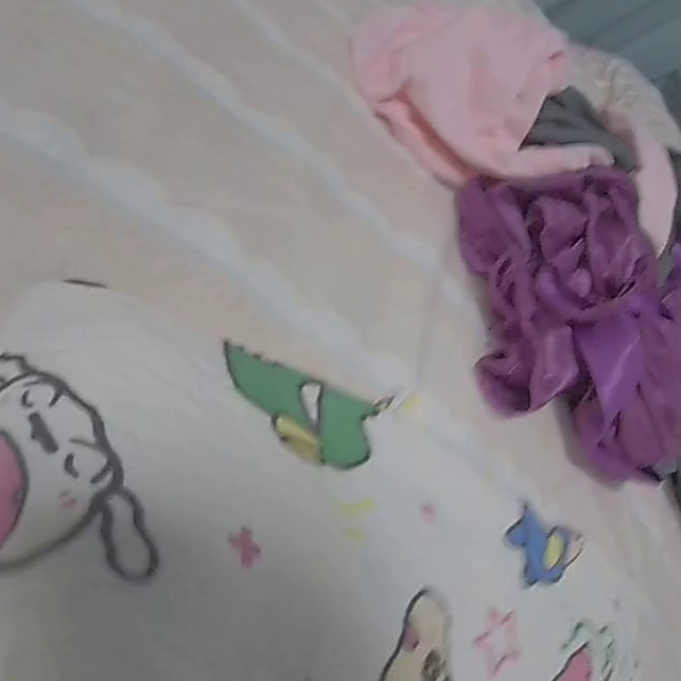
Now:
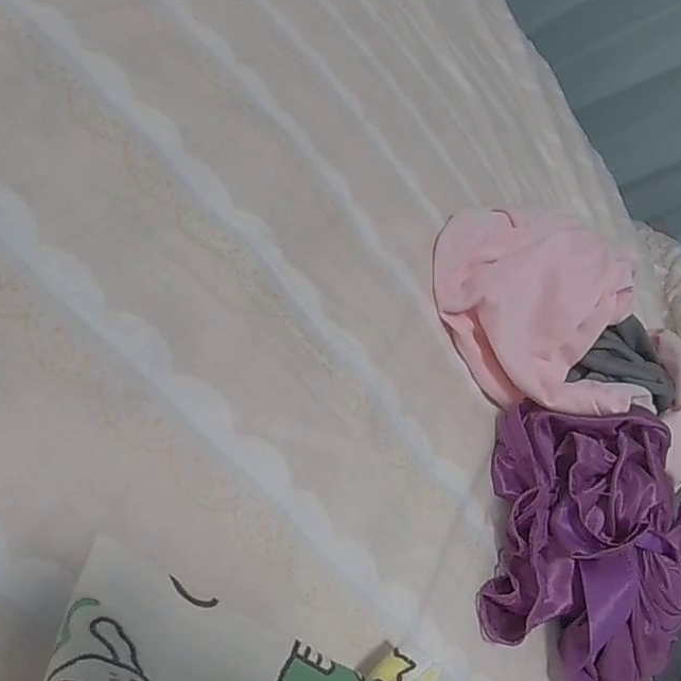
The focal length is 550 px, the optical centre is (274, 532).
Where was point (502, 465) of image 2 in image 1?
[470, 242]
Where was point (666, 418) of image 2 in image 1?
[631, 176]
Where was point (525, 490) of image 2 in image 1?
[499, 259]
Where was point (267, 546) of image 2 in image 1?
[230, 314]
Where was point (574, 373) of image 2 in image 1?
[525, 146]
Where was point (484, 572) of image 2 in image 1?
[476, 347]
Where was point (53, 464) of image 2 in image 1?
out of view
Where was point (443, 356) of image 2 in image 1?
[383, 143]
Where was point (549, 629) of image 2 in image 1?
[559, 407]
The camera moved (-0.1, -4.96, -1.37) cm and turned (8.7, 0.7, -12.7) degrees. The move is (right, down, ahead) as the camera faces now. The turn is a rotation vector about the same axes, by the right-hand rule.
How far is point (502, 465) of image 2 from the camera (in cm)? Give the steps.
Match in image 1: (470, 242)
Lens distortion: too large to triangulate
Estimated depth: about 30.0 cm
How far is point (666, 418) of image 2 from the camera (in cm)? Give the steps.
Match in image 1: (631, 176)
Lens distortion: too large to triangulate
Estimated depth: about 31.6 cm
